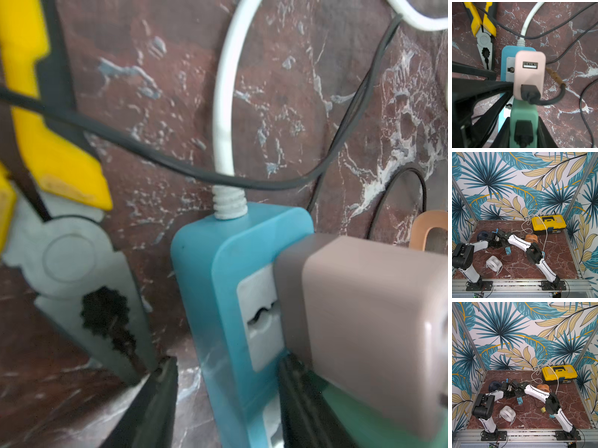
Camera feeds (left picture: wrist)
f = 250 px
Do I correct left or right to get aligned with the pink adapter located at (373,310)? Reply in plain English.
From the hand's current position, the pink adapter located at (373,310) is to the right.
